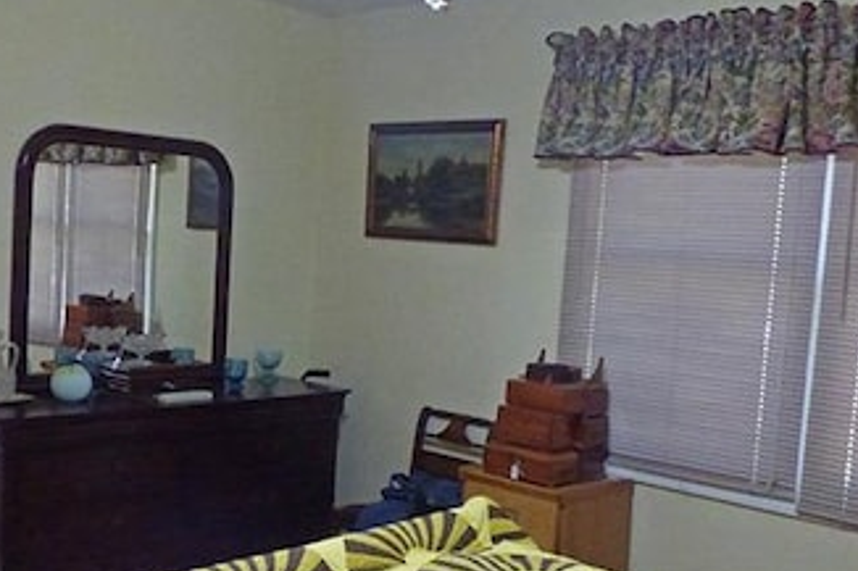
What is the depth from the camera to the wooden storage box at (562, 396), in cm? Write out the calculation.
Edges: (504, 394), (608, 398)
True size across the line of sight: about 33.3 cm
Apparent size = sqrt((608 - 504)^2 + (398 - 394)^2) = 104 px
Focal length: about 1010 px
Depth = focal length * true size / apparent size = 1010 * 33.3 / 104 = 323.4 cm
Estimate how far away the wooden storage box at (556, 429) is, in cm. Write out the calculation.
Edges: (491, 426), (607, 436)
True size across the line of sight: about 37.1 cm
Apparent size = sqrt((607 - 491)^2 + (436 - 426)^2) = 116 px
Depth = focal length * true size / apparent size = 1010 * 37.1 / 116 = 323.0 cm
